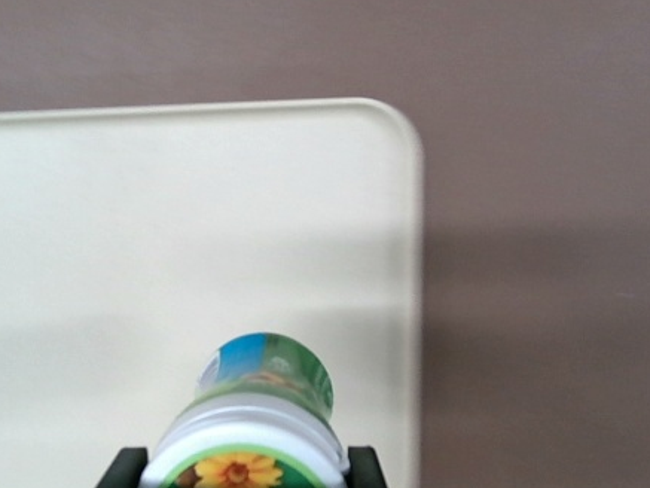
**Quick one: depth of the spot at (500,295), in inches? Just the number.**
14.0

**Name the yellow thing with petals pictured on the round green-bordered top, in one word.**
Flower

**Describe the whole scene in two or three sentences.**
A black gripper at the bottom edge holds a white-rimmed container with a yellow flower on its lid and a green and blue label. Behind it is a cream tray with a rounded corner and a raised rim, lying on a plain brownish surface. Soft shadows fall across the tray and the surface.

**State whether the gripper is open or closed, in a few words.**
Partly open, around a container

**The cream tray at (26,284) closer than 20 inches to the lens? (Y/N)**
Y

